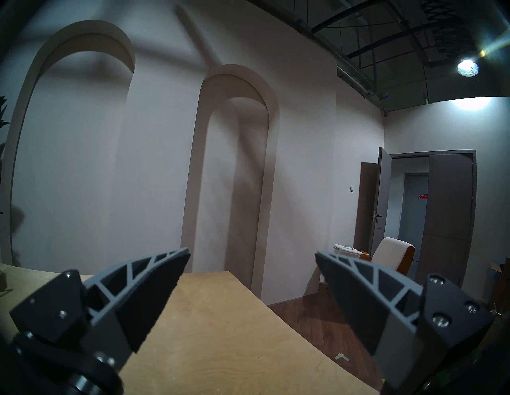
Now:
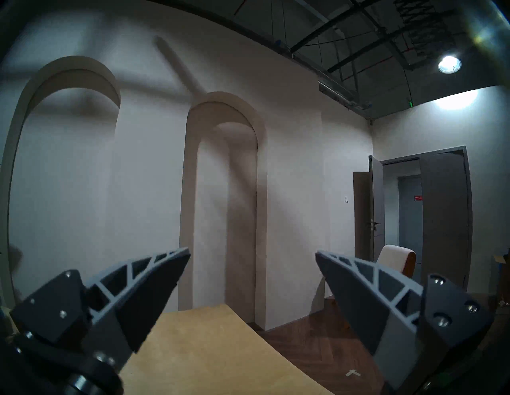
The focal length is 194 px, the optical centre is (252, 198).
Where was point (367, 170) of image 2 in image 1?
[375, 161]
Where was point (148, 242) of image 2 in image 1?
[154, 210]
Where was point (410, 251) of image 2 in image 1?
[410, 245]
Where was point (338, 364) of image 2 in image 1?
[328, 346]
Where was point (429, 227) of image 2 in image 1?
[430, 225]
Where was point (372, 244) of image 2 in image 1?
[372, 235]
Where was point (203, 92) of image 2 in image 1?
[218, 63]
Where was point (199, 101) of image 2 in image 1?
[213, 72]
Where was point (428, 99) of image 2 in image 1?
[443, 98]
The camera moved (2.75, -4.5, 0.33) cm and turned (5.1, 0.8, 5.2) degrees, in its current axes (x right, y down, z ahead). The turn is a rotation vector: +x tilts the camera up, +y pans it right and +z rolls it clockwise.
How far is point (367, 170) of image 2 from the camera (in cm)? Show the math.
Same point in image 1: (375, 161)
Lens distortion: too large to triangulate
Depth ≈ 331.5 cm
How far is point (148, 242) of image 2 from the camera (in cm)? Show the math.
Same point in image 1: (154, 210)
Lens distortion: small
With the camera's turn undone = (154, 210) rotated by (-5.1, -0.8, -5.2) degrees = (152, 237)
Shift in y = 237 − 242 = -5 px, too small to triangulate
Depth ≈ 128.4 cm
